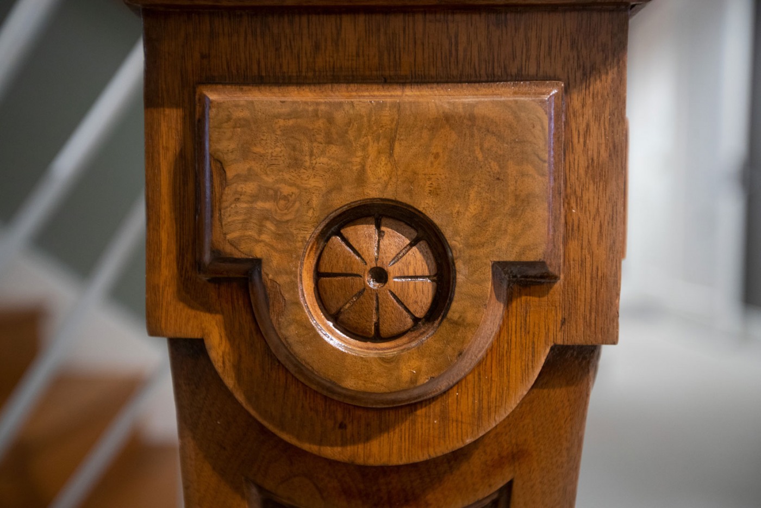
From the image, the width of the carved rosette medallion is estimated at 5.1 centimeters.
